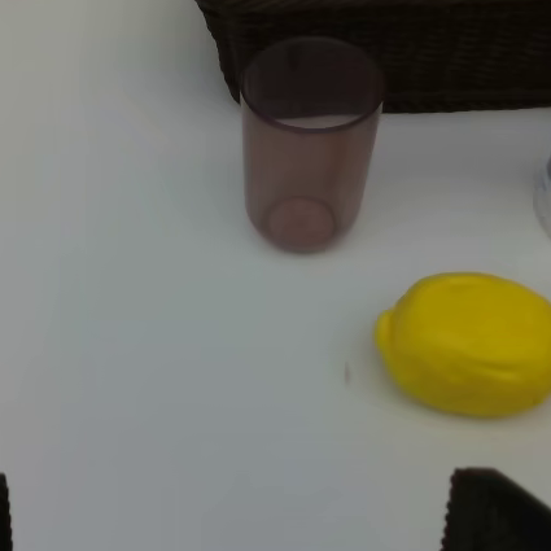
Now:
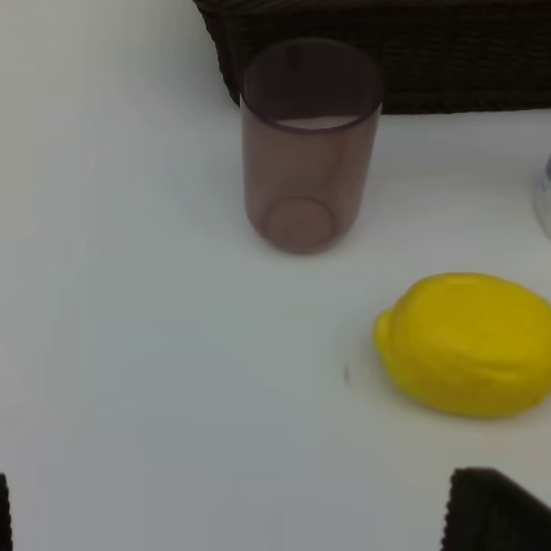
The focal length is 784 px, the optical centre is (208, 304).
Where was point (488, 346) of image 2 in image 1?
[489, 346]
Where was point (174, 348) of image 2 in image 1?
[174, 347]
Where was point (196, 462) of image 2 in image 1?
[196, 461]
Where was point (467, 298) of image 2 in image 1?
[468, 298]
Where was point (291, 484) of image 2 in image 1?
[291, 484]
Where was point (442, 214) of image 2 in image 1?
[443, 213]
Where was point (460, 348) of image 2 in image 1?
[461, 348]
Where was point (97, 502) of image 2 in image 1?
[98, 502]
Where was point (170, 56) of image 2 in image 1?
[170, 54]
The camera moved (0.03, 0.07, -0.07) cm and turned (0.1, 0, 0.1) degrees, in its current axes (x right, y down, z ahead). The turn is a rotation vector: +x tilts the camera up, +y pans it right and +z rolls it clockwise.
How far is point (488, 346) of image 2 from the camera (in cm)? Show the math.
Same point in image 1: (489, 346)
Lens distortion: small
With the camera's turn undone = (489, 346) rotated by (-0.1, 0, -0.1) degrees = (489, 347)
Parallax in x = 489 - 488 = 1 px, too small to triangulate
Depth ≈ 33.5 cm
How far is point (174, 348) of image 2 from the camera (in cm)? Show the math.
Same point in image 1: (174, 347)
Lens distortion: small
With the camera's turn undone = (174, 347) rotated by (-0.1, 0, -0.1) degrees = (174, 348)
Parallax in x = 174 - 174 = 0 px, too small to triangulate
Depth ≈ 39.7 cm
